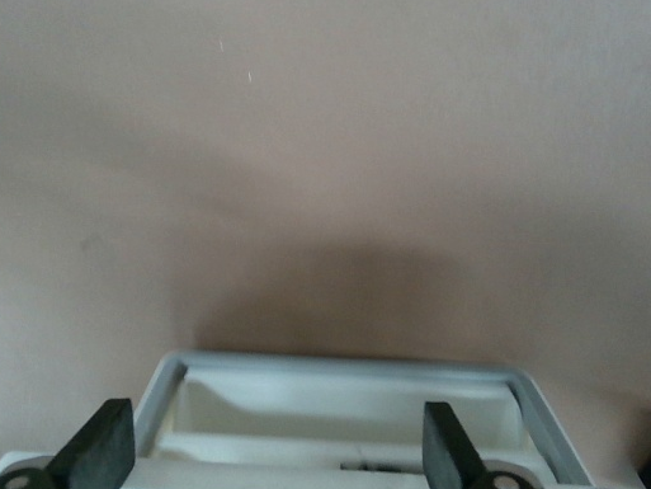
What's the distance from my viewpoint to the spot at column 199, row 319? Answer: ~387 millimetres.
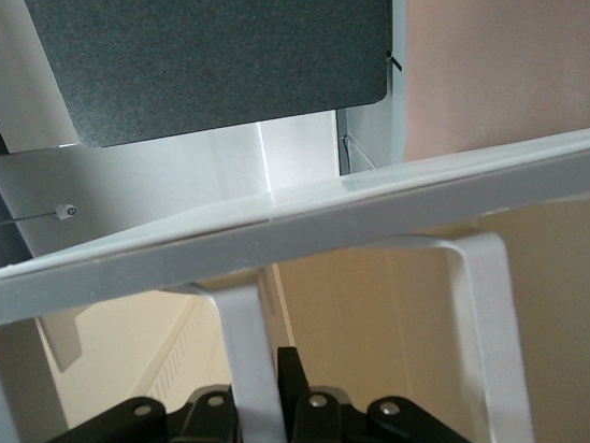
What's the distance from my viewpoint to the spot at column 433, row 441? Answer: ~99 millimetres.
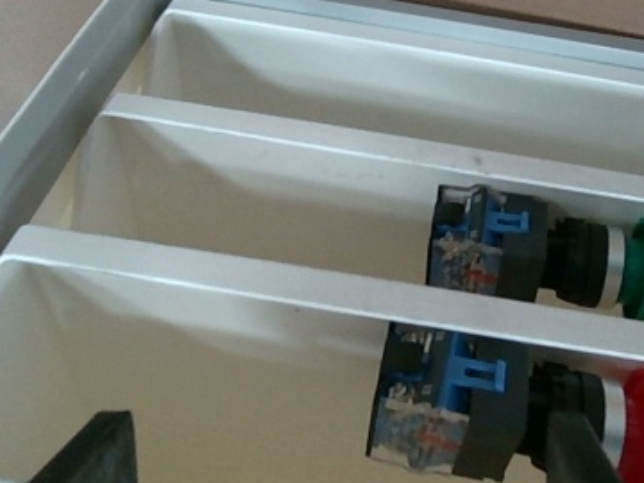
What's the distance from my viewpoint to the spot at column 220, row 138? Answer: ~244 millimetres.
